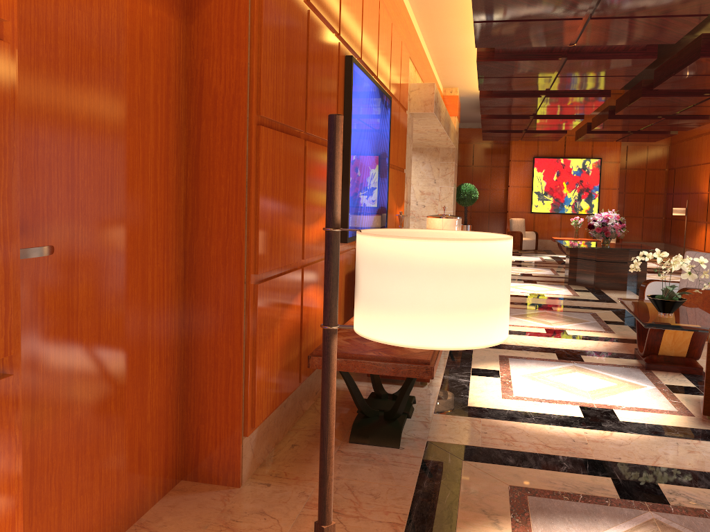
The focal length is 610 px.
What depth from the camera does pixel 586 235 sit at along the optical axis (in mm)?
18849

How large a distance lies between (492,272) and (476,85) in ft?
46.3

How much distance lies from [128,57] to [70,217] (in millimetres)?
755

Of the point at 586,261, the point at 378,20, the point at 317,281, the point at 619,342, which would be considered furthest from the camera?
the point at 586,261

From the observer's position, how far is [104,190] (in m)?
2.44

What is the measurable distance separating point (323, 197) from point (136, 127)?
181cm

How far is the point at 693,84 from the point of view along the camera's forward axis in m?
8.99

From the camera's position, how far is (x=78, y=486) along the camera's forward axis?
237 centimetres

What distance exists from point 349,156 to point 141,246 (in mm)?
2349

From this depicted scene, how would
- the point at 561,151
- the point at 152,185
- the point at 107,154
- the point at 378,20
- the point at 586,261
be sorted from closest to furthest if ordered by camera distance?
1. the point at 107,154
2. the point at 152,185
3. the point at 378,20
4. the point at 586,261
5. the point at 561,151

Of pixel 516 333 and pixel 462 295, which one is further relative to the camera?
pixel 516 333

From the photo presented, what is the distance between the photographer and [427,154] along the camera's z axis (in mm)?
15034

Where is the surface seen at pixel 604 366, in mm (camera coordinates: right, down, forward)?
(2301, 1155, 5657)

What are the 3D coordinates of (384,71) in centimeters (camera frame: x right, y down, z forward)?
(31, -179, 648)

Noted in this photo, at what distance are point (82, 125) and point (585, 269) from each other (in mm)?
10136

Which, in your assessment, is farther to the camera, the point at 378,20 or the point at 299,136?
the point at 378,20

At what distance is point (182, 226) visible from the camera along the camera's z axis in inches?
122

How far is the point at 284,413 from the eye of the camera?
12.5 feet

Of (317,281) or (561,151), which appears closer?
(317,281)

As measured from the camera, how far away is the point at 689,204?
58.9 feet

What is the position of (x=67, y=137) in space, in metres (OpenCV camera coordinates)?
(-1.04, -0.38, 2.22)

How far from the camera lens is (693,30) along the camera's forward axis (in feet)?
30.6

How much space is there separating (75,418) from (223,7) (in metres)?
1.97
